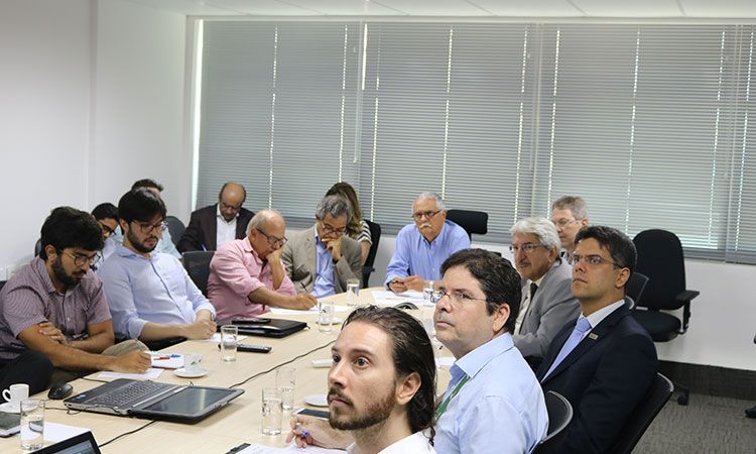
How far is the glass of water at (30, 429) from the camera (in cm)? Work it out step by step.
Endpoints: (31, 398), (29, 453)
True size ≈ 16.6 cm
Size in pixels = √((31 − 29)² + (453 − 398)²) = 55 px
Focal length ≈ 810 px
Distance from the camera = focal length × true size ÷ size in pixels = 810 × 16.6 ÷ 55 = 244.5 cm
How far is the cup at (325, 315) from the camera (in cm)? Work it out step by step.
Endpoints: (326, 303), (323, 332)
True size ≈ 15.6 cm
Size in pixels = √((326 − 323)² + (332 − 303)²) = 29 px
Distance from the camera = focal length × true size ÷ size in pixels = 810 × 15.6 ÷ 29 = 435.7 cm
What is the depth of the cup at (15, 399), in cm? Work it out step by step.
Endpoints: (18, 383), (18, 411)
True size ≈ 9.3 cm
Size in pixels = 411 − 383 = 28 px
Distance from the camera = focal length × true size ÷ size in pixels = 810 × 9.3 ÷ 28 = 269.0 cm
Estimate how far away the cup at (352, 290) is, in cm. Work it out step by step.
Endpoints: (353, 278), (352, 305)
True size ≈ 17.5 cm
Size in pixels = √((353 − 352)² + (305 − 278)²) = 27 px
Distance from the camera = focal length × true size ÷ size in pixels = 810 × 17.5 ÷ 27 = 525.0 cm
